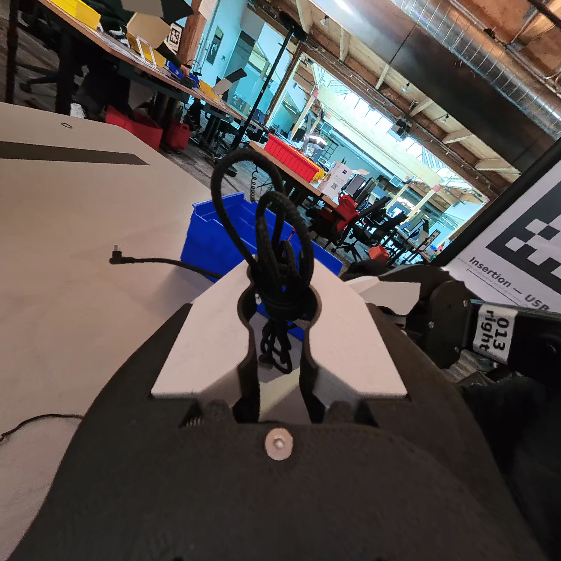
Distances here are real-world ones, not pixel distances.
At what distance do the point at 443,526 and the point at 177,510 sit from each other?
0.045 meters

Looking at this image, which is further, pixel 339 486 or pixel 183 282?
pixel 183 282

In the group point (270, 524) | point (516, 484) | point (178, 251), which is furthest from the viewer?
point (178, 251)

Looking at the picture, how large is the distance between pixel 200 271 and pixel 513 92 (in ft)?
13.905

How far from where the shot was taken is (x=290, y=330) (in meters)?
0.407

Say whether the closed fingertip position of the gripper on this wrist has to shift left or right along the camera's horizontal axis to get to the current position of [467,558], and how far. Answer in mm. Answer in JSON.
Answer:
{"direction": "right", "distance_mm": 29}

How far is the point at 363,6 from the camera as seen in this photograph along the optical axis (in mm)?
3022

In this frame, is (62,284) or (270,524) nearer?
(270,524)

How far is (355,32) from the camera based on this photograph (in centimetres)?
320.5

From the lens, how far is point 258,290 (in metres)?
0.122

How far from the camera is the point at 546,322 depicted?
0.480 feet

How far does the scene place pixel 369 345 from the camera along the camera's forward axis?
0.249 feet

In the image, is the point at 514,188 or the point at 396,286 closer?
the point at 396,286

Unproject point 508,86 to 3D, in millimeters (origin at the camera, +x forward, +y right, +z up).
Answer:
(2681, 2597, 2215)

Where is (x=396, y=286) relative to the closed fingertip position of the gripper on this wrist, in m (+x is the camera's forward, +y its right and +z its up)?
(0.020, 0.084, -0.020)

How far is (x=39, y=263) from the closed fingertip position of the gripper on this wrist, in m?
0.287

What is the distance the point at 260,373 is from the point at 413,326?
204 millimetres

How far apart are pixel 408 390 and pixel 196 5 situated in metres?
5.019

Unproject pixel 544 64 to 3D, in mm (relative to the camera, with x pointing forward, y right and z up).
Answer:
(2795, 3131, 2569)

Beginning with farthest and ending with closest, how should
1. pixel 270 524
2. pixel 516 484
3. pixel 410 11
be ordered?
pixel 410 11 → pixel 516 484 → pixel 270 524

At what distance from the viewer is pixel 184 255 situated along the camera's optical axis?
387 millimetres

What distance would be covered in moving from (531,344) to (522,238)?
0.385m

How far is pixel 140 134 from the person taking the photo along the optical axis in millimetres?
2294

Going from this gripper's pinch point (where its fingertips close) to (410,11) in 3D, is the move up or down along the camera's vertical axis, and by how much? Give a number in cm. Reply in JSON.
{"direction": "up", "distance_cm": 295.3}

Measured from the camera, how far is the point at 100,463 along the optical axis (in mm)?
50

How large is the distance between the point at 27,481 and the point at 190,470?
0.665 ft

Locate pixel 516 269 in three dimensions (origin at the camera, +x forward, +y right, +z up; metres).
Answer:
(0.417, 0.418, 0.020)
